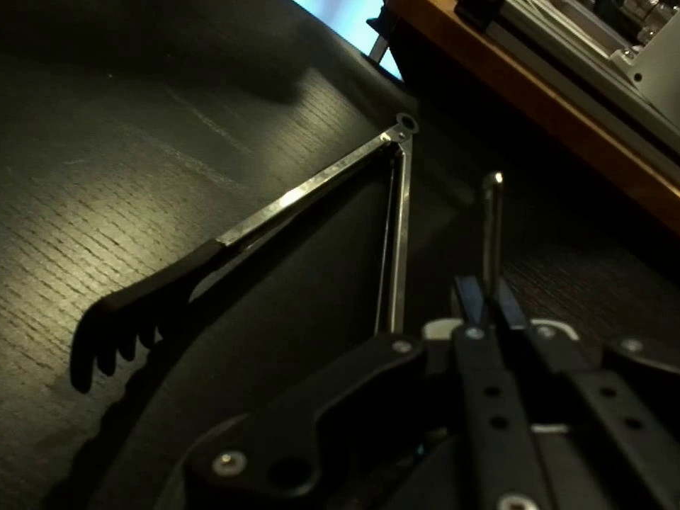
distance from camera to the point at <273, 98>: 0.374m
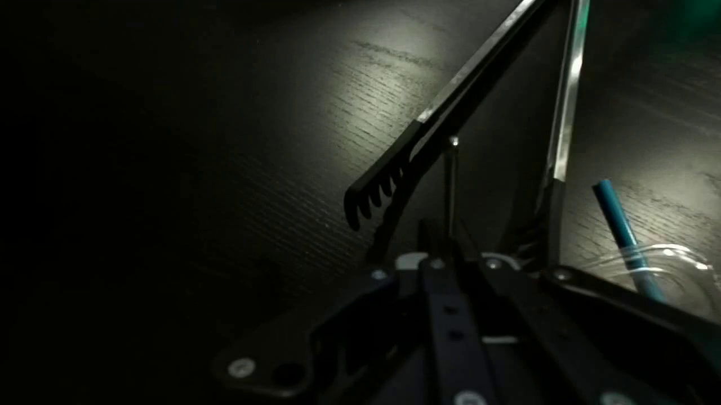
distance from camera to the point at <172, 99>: 0.327m
